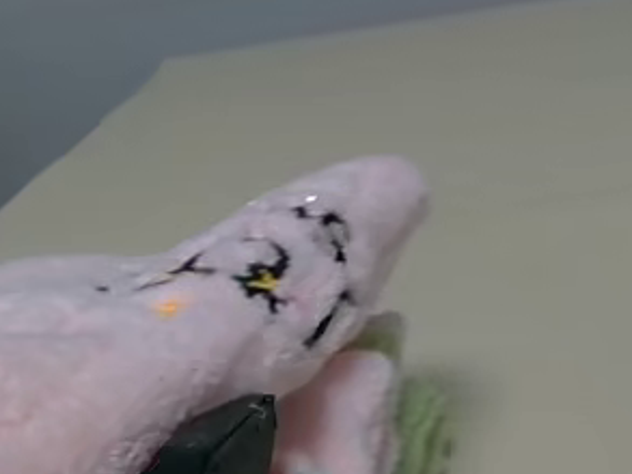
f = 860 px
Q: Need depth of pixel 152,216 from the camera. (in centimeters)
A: 50.6 centimeters.
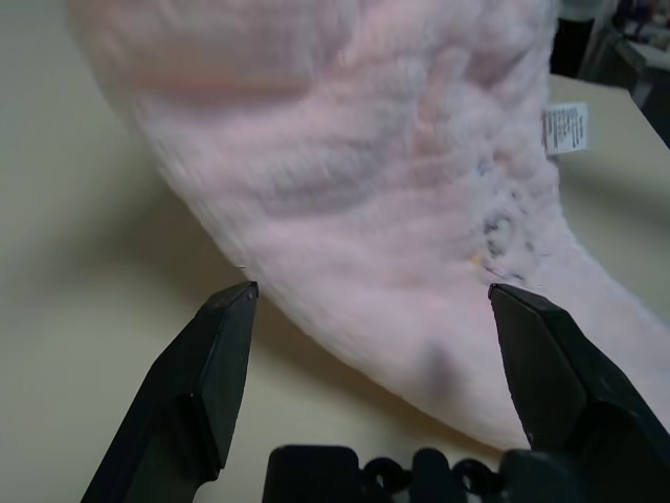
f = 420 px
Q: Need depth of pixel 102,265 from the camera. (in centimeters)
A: 20.3 centimeters.
